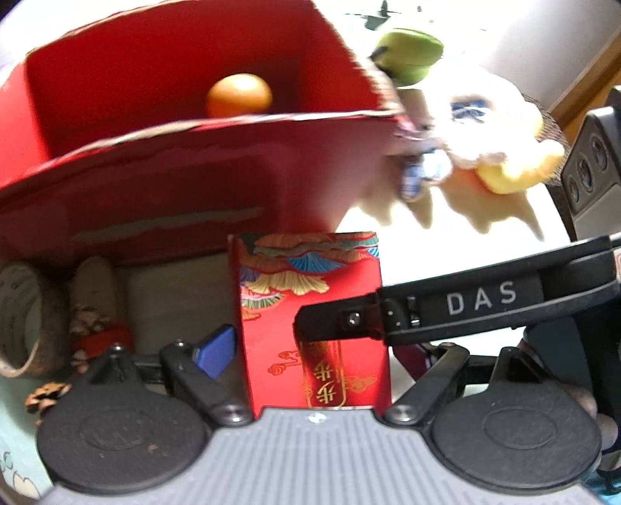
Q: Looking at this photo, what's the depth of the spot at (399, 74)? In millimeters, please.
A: 234 millimeters.
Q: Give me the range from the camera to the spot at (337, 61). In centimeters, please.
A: 17.0 centimeters.
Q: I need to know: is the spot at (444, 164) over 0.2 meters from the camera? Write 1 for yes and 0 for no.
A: 1
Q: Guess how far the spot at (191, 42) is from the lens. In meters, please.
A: 0.197 meters.
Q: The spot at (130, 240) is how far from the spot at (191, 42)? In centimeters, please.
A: 19.8 centimeters.
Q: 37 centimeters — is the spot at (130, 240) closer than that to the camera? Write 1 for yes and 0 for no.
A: 1
